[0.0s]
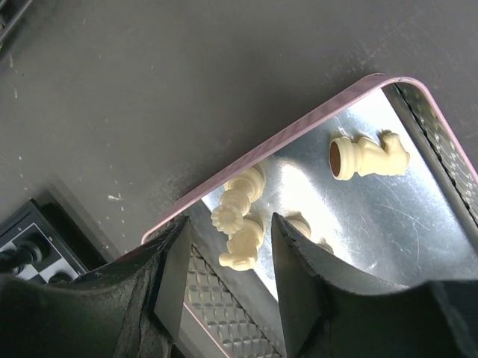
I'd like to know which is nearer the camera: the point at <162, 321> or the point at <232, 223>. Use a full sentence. In this photo, of the point at <162, 321> and the point at <232, 223>, the one closer to the camera is the point at <162, 321>.
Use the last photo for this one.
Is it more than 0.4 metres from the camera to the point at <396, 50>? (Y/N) N
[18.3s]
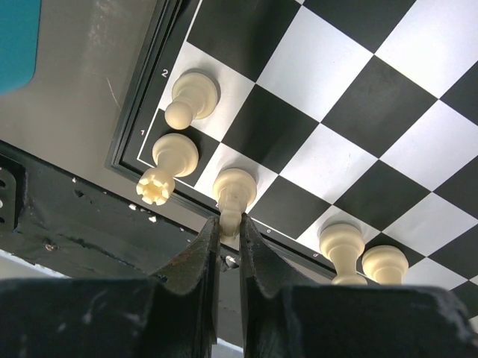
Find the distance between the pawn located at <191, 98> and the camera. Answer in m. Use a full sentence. Relative to the camera, the pawn located at <191, 98> sits at a depth of 0.122 metres.
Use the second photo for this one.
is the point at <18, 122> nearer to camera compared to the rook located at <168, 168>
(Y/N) N
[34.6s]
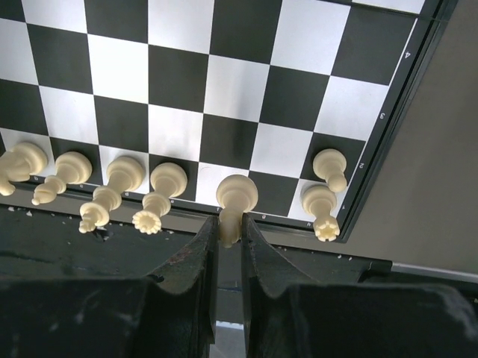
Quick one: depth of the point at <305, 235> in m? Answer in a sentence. The distance from the camera to the point at <305, 235> comes out to 0.230 metres.
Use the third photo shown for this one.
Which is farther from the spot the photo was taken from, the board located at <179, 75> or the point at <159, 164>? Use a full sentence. Between the board located at <179, 75> and the point at <159, 164>, the greater distance from the camera belongs to the point at <159, 164>.
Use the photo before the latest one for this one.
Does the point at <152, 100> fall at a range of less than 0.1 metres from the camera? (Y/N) N
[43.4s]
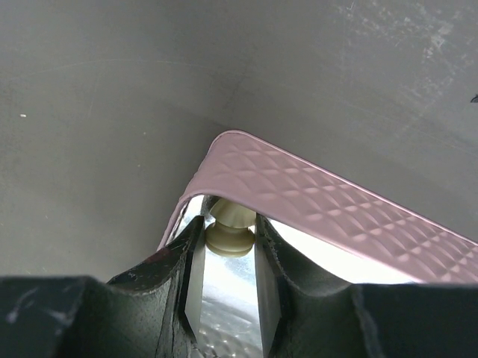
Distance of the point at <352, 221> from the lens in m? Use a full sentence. Seen from the camera, the point at <352, 221> lies at a depth of 0.109 metres.
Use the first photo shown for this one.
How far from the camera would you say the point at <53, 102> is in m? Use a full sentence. The point at <53, 102> has a depth from the camera of 0.214 metres.
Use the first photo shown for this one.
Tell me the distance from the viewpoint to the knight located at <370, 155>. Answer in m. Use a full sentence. From the lens, the knight located at <370, 155> is about 0.158 metres away.
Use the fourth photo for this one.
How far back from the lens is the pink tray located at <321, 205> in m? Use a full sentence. The pink tray located at <321, 205> appears at a camera distance of 0.109 metres.
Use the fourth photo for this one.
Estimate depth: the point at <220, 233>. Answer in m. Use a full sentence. Judging by eye, the point at <220, 233> is 0.131 metres from the camera.
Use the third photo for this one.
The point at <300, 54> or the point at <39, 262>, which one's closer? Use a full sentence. Between the point at <300, 54> and the point at <39, 262>, the nearer to the camera turns out to be the point at <300, 54>.
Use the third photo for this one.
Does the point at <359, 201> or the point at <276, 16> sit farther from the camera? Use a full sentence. Of the point at <359, 201> and the point at <276, 16>, the more distant from the viewpoint is the point at <359, 201>.
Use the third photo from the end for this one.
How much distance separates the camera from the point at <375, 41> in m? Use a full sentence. Relative to the camera, the point at <375, 41> sits at a depth of 0.116 metres.
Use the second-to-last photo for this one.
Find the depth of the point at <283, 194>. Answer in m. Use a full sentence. Measured from the camera, the point at <283, 194> is 0.212 metres away.
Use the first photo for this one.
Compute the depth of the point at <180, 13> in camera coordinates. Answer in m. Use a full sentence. The estimated depth of the point at <180, 13> from the camera is 0.174 metres.
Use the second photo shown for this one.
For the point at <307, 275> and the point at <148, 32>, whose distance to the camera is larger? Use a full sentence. Between the point at <307, 275> and the point at <148, 32>, the object deeper in the scene is the point at <307, 275>.
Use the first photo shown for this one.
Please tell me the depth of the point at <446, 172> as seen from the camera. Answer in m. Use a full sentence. The point at <446, 172> lies at roughly 0.168 metres from the camera.
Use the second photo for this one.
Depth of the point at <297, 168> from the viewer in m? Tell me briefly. The scene depth at the point at <297, 168> is 0.153 metres.
